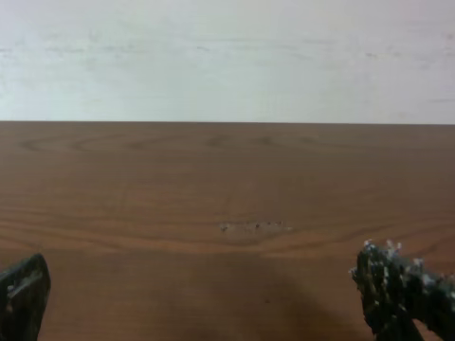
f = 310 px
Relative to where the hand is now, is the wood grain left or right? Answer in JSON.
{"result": "left"}

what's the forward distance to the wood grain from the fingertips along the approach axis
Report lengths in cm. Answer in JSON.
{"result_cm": 28.4}

